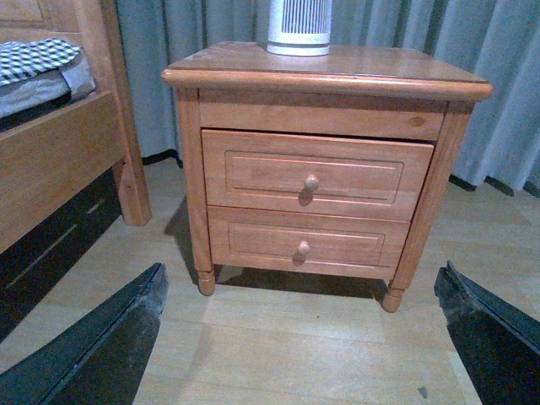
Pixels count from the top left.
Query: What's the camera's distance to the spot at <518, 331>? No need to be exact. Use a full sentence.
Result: In camera coordinates, the spot at <518, 331> has a depth of 3 in.
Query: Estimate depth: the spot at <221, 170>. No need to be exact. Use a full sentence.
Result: Relative to the camera, the spot at <221, 170> sits at a depth of 22 in.
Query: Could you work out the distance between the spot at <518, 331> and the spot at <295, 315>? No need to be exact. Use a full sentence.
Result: The vector from the spot at <518, 331> to the spot at <295, 315> has a length of 26 in.
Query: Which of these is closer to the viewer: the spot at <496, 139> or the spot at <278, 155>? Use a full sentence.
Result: Between the spot at <496, 139> and the spot at <278, 155>, the one that comes first in depth is the spot at <278, 155>.
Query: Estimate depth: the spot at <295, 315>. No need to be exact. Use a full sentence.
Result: The camera is separated from the spot at <295, 315> by 28 in.
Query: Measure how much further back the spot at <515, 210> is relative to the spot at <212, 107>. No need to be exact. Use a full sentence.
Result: Seen from the camera, the spot at <515, 210> lies further off than the spot at <212, 107> by about 23 in.
